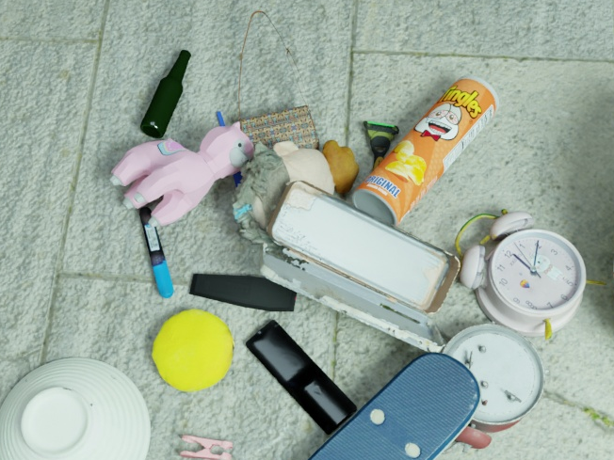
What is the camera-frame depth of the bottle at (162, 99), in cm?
109.4
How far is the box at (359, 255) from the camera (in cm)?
92.5
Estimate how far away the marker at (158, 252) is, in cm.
102.8
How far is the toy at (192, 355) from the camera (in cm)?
96.9
